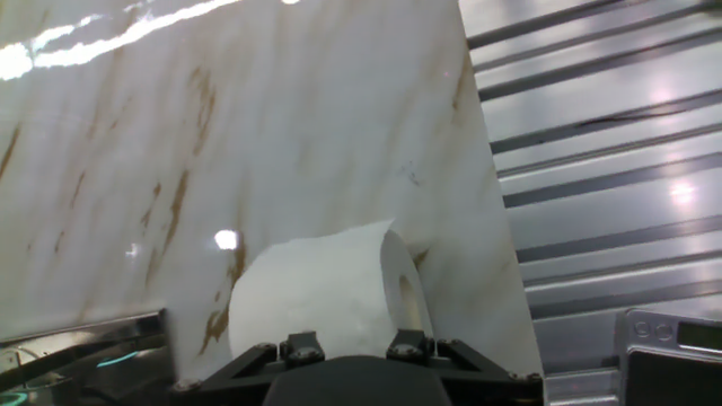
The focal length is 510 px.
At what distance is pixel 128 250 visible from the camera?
0.46m

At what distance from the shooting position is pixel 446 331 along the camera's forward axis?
0.38 meters

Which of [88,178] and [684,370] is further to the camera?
[88,178]

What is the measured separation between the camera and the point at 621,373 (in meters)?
0.34

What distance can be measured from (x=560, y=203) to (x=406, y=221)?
0.11 meters

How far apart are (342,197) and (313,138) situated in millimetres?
55

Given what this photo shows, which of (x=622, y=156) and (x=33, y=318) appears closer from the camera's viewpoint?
(x=622, y=156)

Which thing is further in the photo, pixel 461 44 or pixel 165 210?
pixel 165 210

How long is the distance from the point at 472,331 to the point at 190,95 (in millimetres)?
307

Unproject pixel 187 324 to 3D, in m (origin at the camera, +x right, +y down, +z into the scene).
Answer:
(-0.151, 0.108, 0.439)

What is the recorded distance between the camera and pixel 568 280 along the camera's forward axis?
35.5 cm

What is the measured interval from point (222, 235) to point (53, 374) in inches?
8.52

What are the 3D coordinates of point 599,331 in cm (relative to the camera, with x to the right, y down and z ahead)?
(16.0, 9.0, 34.7)

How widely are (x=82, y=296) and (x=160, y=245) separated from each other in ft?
0.31

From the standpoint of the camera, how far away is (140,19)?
467 mm

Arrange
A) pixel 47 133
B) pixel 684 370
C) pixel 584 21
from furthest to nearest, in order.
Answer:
pixel 47 133, pixel 584 21, pixel 684 370

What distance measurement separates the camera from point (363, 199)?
39.8 cm

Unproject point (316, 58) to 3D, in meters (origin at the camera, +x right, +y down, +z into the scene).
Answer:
(-0.039, -0.114, 0.415)

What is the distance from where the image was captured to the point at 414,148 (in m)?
0.39

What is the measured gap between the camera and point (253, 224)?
425mm

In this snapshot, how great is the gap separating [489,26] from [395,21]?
0.234 ft

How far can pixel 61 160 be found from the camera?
48.5 centimetres

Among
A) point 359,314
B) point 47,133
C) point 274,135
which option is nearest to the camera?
point 359,314
